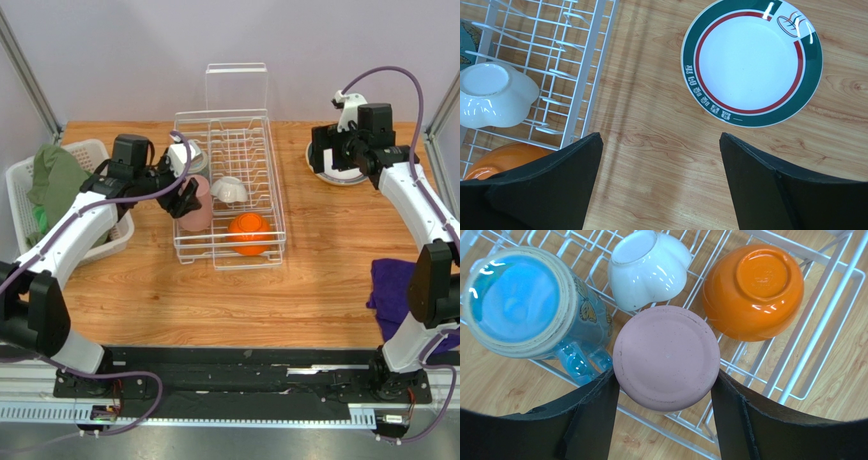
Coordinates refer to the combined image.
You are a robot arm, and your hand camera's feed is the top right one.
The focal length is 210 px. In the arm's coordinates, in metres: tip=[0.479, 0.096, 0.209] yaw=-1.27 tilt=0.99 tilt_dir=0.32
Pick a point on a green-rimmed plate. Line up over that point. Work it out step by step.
Green-rimmed plate: at (752, 62)
Going straight down, the gripper lands at: (666, 137)
Error right in the image ≈ 0.134 m
Error up in the image ≈ 0.114 m
Image right, in the arm's axes = (cos(yaw), sin(yaw)) = (cos(-1.27), sin(-1.27)) = (0.296, -0.955)
Image up, in the arm's axes = (-sin(yaw), cos(yaw)) = (0.955, 0.296)
Move = error right * image right + error up * image up = 0.134 * (0.296, -0.955) + 0.114 * (0.955, 0.296) = (0.149, -0.094) m
Target = tip + move = (0.479, 0.096) + (0.149, -0.094) = (0.628, 0.002) m
Length of the move = sqrt(0.149^2 + (-0.094)^2) = 0.176 m
Lined up already (within 0.02 m)? 0.176 >= 0.02, so no
